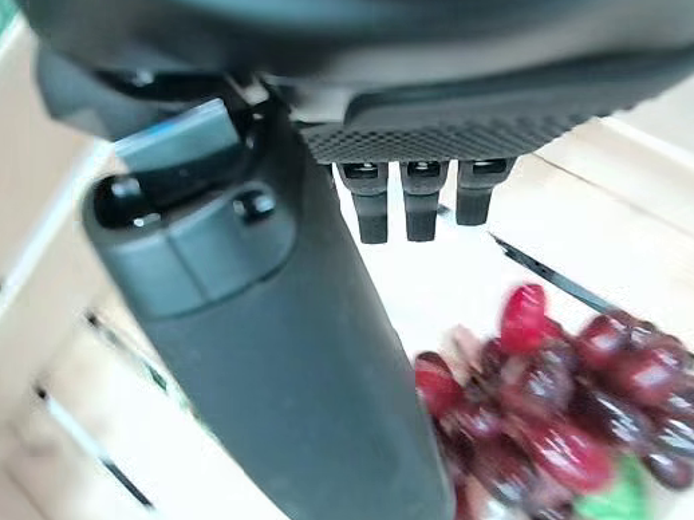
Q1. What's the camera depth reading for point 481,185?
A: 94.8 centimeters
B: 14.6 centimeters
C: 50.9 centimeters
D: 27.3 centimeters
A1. B

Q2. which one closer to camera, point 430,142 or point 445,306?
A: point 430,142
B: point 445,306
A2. A

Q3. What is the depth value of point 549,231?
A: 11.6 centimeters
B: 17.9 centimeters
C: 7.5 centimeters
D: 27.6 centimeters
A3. D

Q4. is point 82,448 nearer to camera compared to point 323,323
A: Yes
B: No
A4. B

